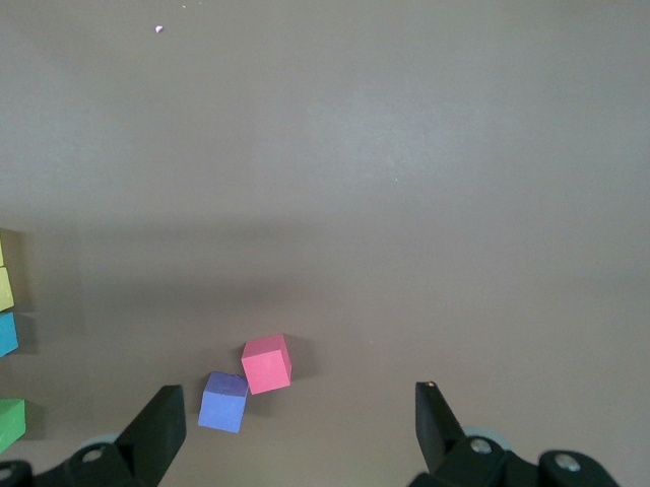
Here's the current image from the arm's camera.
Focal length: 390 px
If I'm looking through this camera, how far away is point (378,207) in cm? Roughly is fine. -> Approx. 59 cm.
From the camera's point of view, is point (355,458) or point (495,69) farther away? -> Point (355,458).
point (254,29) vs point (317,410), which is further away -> Point (317,410).
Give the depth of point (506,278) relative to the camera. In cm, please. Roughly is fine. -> Approx. 61 cm.
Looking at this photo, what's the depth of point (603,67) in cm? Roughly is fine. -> Approx. 56 cm.
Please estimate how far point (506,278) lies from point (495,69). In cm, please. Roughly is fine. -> Approx. 31 cm.
